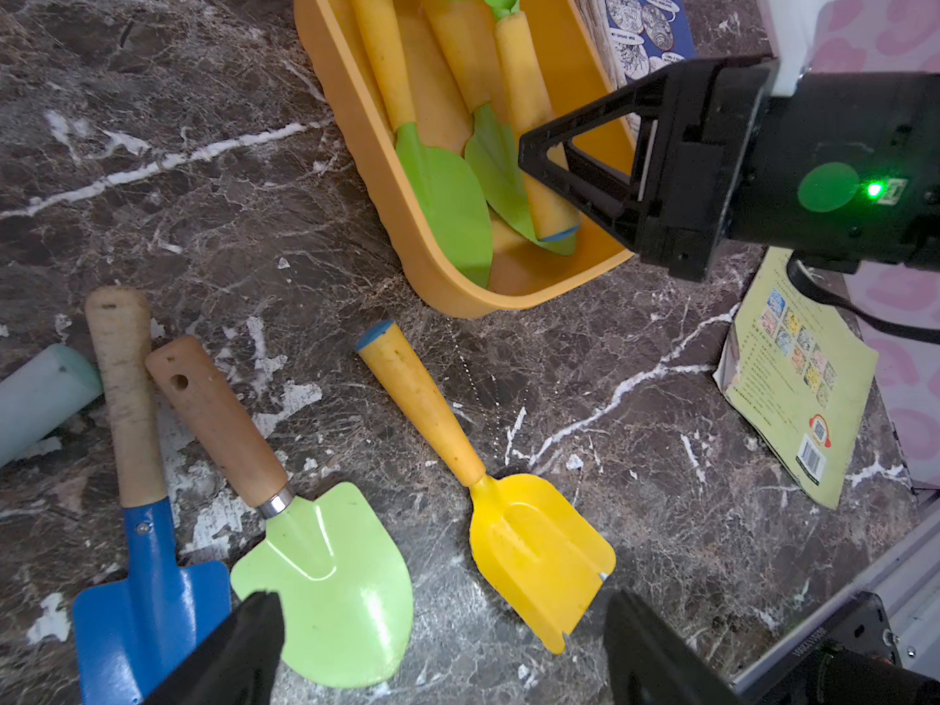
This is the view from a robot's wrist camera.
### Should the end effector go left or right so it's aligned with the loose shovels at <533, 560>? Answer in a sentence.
The lateral correction needed for the loose shovels at <533, 560> is to the right.

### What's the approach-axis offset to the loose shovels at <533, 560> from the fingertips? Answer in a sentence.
Along the gripper's pointing direction, the loose shovels at <533, 560> lies ahead of the fingertips by 12.0 centimetres.

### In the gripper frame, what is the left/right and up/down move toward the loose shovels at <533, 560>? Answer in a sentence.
The in-plane displacement from the gripper axis to the loose shovels at <533, 560> amounts to 5.5 centimetres right and 12.3 centimetres down.

